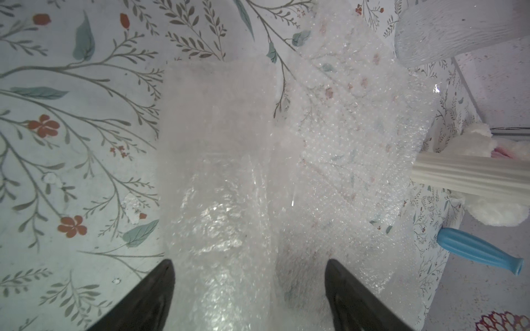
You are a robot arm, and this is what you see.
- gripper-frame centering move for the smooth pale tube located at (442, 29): right by 0.26 meters, up by 0.13 meters
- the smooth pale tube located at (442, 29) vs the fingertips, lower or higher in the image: higher
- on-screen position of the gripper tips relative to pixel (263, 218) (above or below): below
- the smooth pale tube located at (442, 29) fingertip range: 0.38 meters
